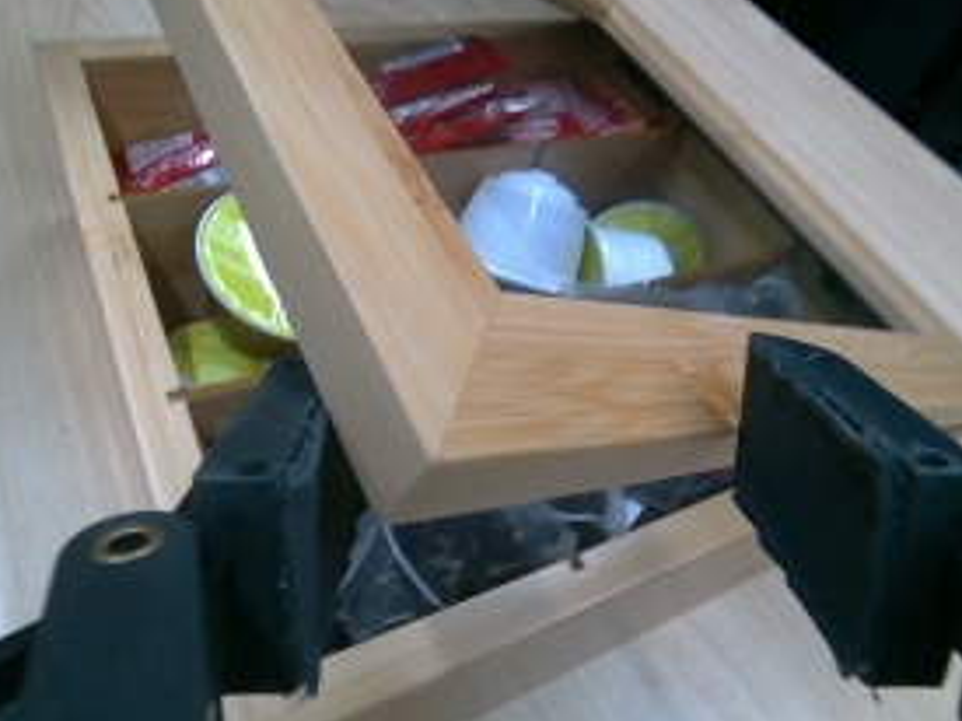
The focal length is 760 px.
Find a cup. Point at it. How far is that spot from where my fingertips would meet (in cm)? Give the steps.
Where the fingertips would meet: pixel (545, 380), depth ≈ 11.2 cm
Cup: pixel (526, 222), depth ≈ 24.6 cm
Forward = object depth - fingertip depth = 24.6 - 11.2 = 13.4 cm
Right of the fingertips ≈ 0.5 cm
Down from the fingertips ≈ -4.3 cm
Straight-line distance = √(forward² + right² + down²) = √(13.4² + 0.5² + (-4.3)²) = 14.1 cm
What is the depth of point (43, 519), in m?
0.220
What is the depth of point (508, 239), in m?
0.245
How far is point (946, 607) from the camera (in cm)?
6.8
